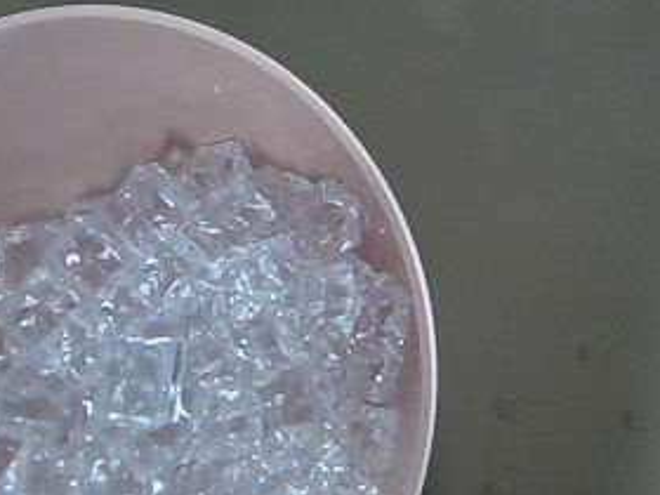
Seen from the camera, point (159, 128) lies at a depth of thirty-eight centimetres.
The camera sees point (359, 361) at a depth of thirty-four centimetres.
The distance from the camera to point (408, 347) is thirty-three centimetres.
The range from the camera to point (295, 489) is thirty-four centimetres.
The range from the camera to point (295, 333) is thirty-four centimetres.
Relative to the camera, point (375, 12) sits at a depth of thirty-eight centimetres.
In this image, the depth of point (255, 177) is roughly thirty-seven centimetres.
